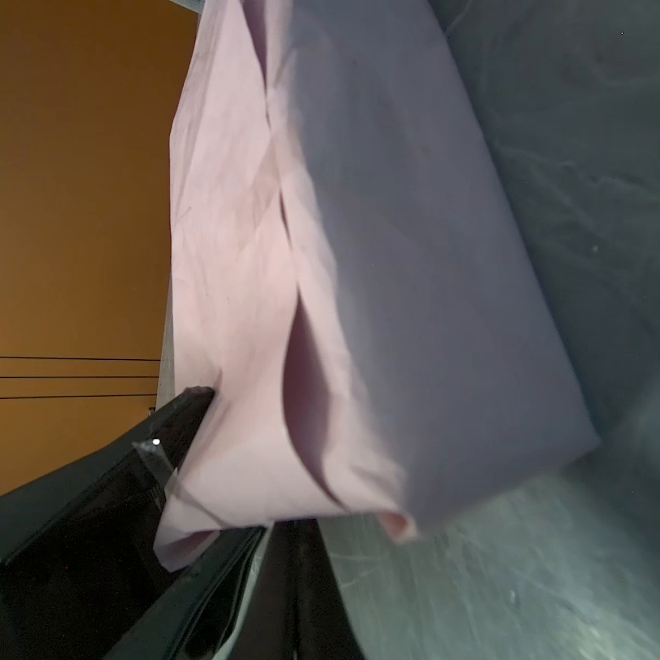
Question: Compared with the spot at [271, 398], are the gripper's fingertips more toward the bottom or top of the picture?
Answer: Bottom.

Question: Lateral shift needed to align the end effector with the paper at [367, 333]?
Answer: 0.011 metres right.

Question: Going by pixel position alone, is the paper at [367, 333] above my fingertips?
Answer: Yes.

